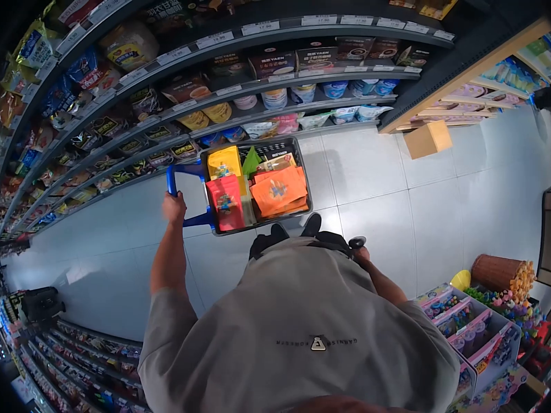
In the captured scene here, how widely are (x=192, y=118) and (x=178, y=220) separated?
55.4 cm

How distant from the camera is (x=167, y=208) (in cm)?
61.0

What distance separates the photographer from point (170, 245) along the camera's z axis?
473 mm

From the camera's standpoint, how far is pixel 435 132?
0.989 metres

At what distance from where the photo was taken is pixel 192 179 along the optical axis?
2.843ft

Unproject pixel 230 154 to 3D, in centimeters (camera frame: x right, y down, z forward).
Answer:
(-19.2, -22.1, 87.2)

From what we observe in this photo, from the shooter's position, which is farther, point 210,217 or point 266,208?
point 266,208

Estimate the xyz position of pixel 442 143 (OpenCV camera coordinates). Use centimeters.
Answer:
(108.2, -41.1, 101.1)

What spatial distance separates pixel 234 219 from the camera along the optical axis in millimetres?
852

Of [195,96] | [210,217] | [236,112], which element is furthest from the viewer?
[236,112]

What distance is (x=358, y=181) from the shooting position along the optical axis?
1385mm

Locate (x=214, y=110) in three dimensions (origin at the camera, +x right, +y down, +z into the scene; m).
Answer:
(-0.285, -0.445, 0.878)

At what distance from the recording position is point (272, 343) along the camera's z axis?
8.97 inches

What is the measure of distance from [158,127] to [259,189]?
0.581m

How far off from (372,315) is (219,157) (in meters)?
0.829

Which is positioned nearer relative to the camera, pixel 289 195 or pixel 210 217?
pixel 210 217

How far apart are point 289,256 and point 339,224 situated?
3.542 feet

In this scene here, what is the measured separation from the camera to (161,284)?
370 mm

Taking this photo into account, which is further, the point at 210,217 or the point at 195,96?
the point at 210,217

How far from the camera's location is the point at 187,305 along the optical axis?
1.151ft

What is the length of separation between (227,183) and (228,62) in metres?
0.483

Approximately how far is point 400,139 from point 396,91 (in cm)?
51.0

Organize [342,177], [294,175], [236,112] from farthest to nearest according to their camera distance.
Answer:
[342,177] → [236,112] → [294,175]
